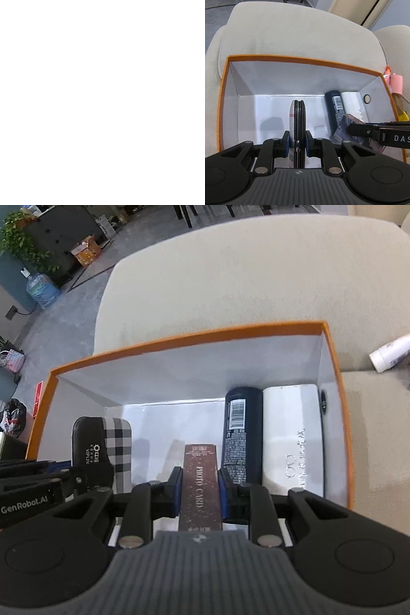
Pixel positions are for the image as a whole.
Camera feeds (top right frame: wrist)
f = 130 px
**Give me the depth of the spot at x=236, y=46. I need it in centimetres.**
Somewhere near 24.6 centimetres.

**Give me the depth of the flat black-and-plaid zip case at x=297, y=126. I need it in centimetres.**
Somewhere near 13.5 centimetres.

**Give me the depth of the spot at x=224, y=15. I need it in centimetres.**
Somewhere near 93.2 centimetres.

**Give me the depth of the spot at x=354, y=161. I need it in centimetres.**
Somewhere near 6.7 centimetres.

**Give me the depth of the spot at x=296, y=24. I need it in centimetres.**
Somewhere near 31.1 centimetres.

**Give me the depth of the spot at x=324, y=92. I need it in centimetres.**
Somewhere near 29.4 centimetres.

